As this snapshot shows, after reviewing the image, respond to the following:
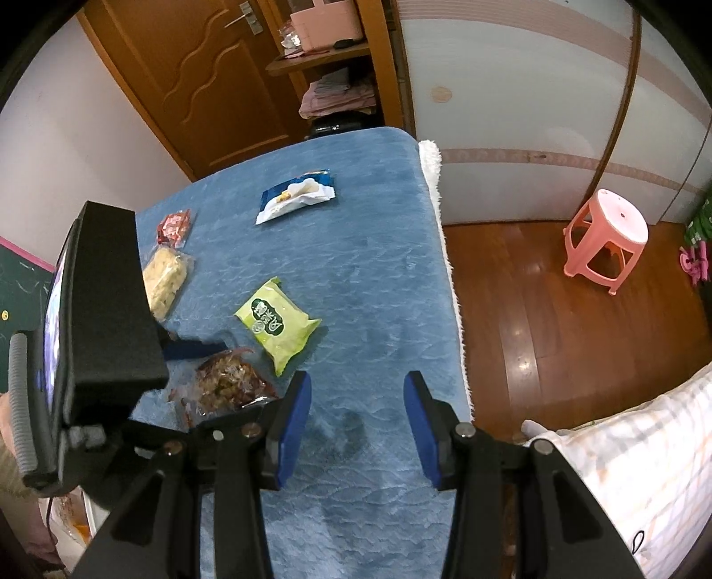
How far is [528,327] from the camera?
2.575 ft

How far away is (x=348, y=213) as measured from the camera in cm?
23.2

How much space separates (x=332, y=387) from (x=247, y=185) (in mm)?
260

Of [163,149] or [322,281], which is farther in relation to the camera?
[163,149]

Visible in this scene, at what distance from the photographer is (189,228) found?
0.942ft

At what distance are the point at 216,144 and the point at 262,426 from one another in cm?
162.3

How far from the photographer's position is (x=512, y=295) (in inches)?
33.14

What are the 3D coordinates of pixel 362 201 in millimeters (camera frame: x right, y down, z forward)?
(5, -96, 235)

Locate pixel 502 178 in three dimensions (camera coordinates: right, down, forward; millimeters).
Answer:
(491, -434, 752)

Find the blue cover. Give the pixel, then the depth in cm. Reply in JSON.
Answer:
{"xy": [351, 427], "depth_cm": 16.1}

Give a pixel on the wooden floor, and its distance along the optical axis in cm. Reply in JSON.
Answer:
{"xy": [534, 321], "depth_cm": 78.7}

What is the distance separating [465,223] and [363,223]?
908mm

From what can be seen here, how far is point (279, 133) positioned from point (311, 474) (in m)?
1.497

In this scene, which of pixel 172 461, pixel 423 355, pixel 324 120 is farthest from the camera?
pixel 324 120

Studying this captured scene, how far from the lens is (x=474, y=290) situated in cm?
88.3

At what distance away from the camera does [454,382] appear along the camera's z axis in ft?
0.522

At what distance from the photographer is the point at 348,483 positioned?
0.145 meters

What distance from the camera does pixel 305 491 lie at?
14.7 centimetres

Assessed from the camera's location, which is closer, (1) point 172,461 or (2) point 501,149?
(1) point 172,461
